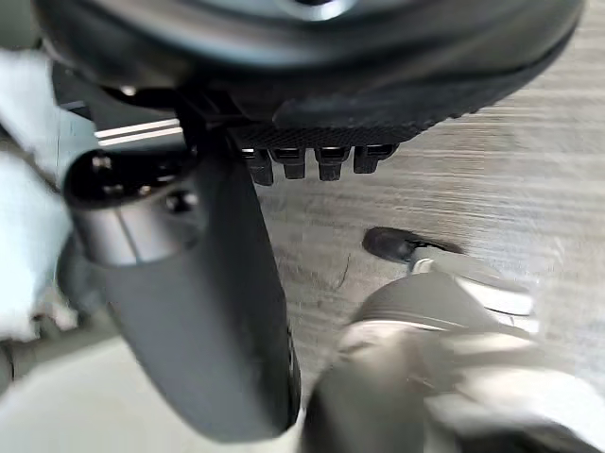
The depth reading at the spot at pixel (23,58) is 7.3 in.
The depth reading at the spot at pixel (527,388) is 2.8 in.
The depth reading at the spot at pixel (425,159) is 22.7 in.
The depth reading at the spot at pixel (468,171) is 21.8 in.
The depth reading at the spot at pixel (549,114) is 20.1 in.
